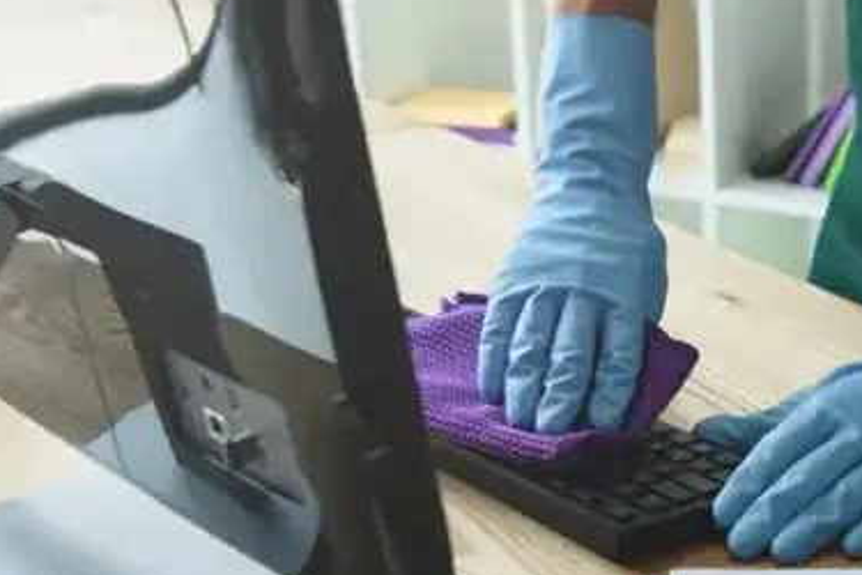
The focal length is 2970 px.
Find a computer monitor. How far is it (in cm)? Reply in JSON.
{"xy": [77, 196], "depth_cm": 141.3}
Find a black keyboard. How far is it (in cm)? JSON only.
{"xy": [612, 493], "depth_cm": 163.2}
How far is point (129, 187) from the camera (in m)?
1.376
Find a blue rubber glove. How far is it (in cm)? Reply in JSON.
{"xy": [580, 238], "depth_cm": 184.2}
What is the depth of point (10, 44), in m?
1.410
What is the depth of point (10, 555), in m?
1.612
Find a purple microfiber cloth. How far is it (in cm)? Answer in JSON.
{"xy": [488, 419], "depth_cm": 170.7}
